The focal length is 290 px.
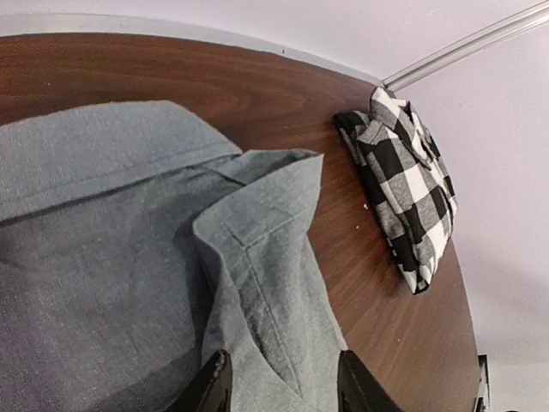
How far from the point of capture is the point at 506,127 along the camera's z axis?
17.17 inches

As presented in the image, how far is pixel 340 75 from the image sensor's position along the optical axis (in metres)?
0.335

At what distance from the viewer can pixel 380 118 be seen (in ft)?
0.922

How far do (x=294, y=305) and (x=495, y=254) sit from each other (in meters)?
0.593

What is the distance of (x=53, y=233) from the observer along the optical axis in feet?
0.229

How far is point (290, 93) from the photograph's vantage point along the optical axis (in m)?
0.234

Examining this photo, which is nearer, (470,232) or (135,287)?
(135,287)

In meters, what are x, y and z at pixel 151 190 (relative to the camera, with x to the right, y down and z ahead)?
(-0.051, -0.009, 0.104)

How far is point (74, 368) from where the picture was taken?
65 mm

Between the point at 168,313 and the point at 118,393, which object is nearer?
the point at 118,393

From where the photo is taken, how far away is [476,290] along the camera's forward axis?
21.29 inches

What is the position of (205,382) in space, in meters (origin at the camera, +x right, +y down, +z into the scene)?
(-0.021, 0.047, 0.069)

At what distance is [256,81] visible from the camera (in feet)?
0.673

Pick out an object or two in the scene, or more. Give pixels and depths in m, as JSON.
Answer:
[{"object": "checked shirt", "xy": [403, 190], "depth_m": 0.267}]

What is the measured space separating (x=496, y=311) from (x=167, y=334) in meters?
0.709

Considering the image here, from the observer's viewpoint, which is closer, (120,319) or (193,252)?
(120,319)

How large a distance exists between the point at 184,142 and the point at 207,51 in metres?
0.105

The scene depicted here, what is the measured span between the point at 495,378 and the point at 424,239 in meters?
0.648
